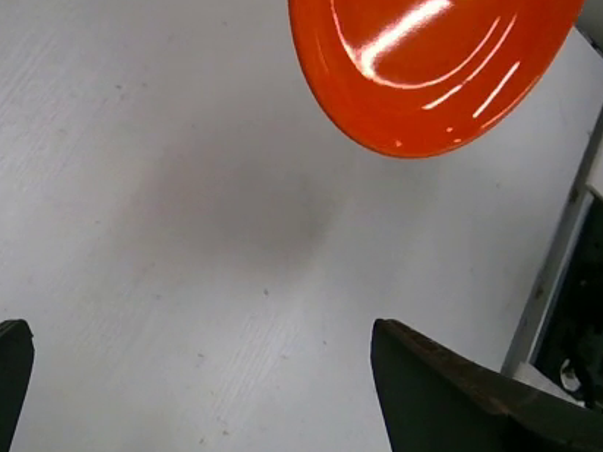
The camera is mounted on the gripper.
Question: my fingertips and the orange plate @ 431,16: how far apart (centimeters)?
Answer: 17.1

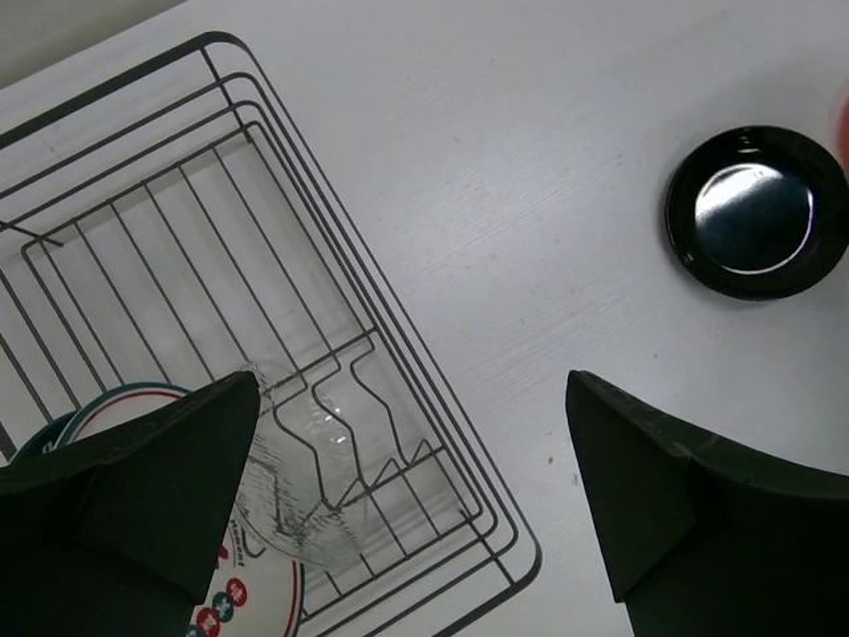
Question: my fingertips and the dish rack @ 181,244: how far apart (centimeters)?
Answer: 34.7

